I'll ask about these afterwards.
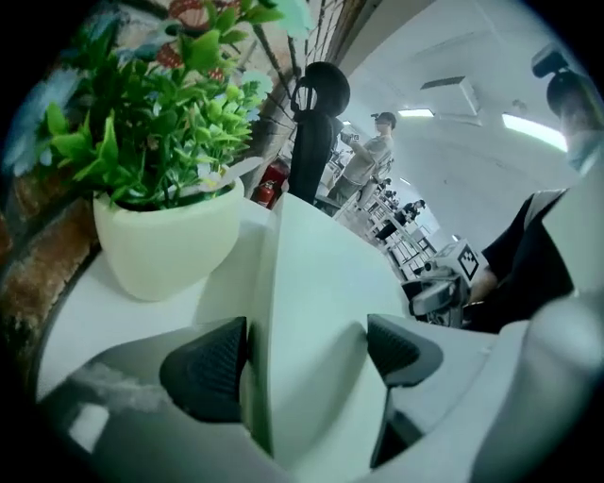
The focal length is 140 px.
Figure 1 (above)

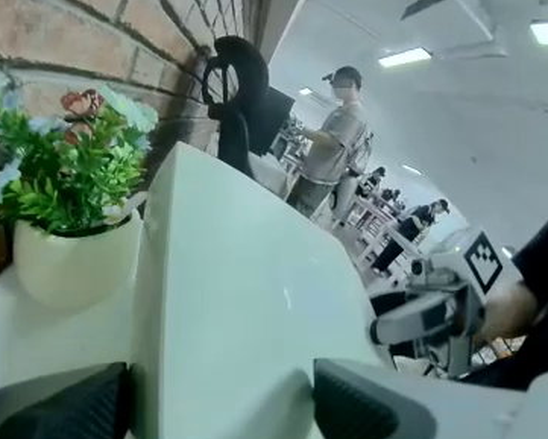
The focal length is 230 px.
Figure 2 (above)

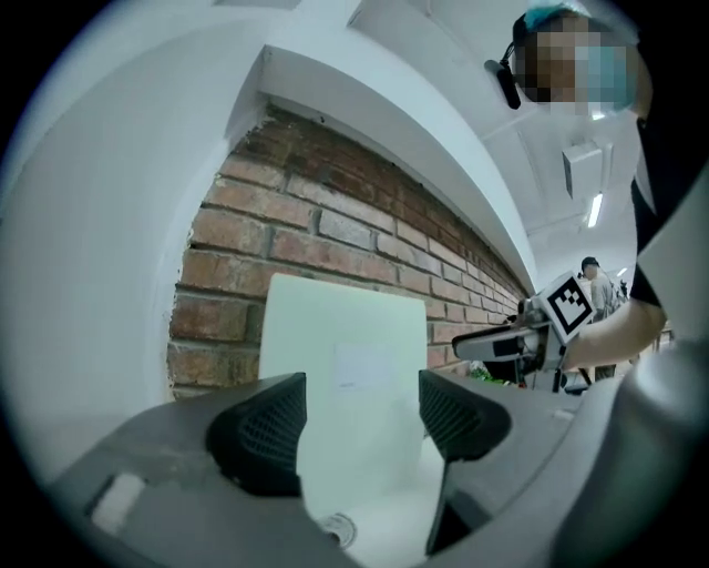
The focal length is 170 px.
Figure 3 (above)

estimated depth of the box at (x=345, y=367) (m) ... 0.2
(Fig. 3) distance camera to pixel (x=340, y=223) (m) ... 0.3
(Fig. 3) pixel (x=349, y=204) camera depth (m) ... 0.3
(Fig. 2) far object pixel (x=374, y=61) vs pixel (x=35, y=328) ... pixel (x=374, y=61)
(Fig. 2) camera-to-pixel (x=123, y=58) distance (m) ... 0.2
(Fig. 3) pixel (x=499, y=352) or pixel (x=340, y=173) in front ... pixel (x=499, y=352)
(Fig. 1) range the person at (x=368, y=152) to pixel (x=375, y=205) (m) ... 3.8
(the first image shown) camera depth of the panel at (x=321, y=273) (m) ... 0.1
